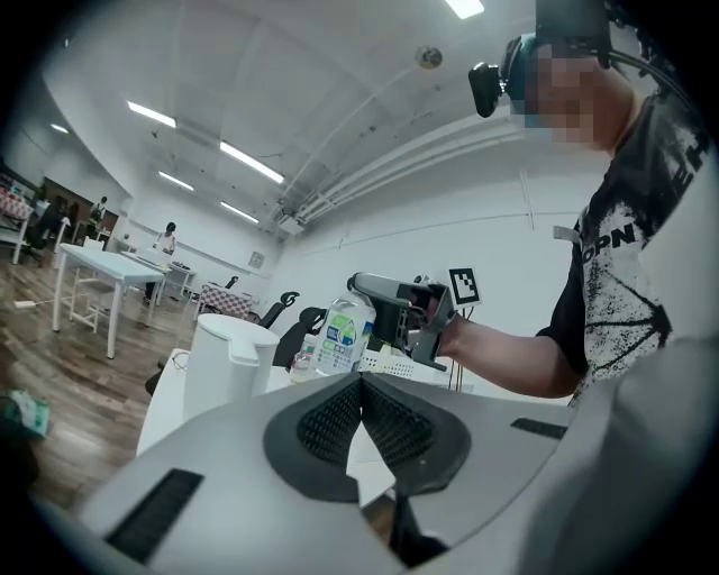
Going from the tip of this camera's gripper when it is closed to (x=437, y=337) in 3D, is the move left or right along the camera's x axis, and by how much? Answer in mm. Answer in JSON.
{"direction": "right", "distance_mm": 101}

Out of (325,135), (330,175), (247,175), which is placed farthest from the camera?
(247,175)

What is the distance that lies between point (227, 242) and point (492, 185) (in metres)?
7.084

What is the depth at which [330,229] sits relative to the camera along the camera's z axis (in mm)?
3408

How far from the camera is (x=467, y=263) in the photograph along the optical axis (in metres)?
1.260

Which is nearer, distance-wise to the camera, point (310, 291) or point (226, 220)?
point (310, 291)

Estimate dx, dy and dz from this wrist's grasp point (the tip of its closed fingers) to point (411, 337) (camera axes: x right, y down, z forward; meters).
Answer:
(0.069, 0.018, 0.128)

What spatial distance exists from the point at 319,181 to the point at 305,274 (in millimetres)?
2104

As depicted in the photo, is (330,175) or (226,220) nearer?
(330,175)

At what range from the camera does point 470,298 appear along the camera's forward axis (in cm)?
21.9

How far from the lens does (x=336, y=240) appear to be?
3033 mm

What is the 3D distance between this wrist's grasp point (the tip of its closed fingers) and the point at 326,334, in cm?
10.6

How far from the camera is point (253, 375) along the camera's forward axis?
0.490ft

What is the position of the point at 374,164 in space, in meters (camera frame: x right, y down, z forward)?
(0.178, -1.459, 1.723)

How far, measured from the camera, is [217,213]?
4.611 meters

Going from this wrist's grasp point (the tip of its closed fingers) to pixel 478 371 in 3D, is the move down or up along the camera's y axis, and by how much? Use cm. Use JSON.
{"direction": "down", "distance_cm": 6.6}

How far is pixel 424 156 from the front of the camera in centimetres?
140.0

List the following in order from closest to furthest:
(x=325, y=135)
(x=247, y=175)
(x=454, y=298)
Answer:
(x=454, y=298)
(x=325, y=135)
(x=247, y=175)

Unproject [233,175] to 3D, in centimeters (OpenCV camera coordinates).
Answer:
(-340.1, -306.2, 344.9)

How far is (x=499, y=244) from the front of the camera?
3.600 ft

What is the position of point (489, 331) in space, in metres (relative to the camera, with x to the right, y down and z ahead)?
(0.192, 0.064, 0.213)

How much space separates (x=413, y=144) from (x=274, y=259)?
6.318 meters

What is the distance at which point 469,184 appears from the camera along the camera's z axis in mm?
1428

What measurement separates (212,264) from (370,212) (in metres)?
5.777

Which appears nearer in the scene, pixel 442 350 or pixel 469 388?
pixel 442 350

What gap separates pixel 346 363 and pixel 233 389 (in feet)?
0.423

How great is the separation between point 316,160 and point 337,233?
1.546 m
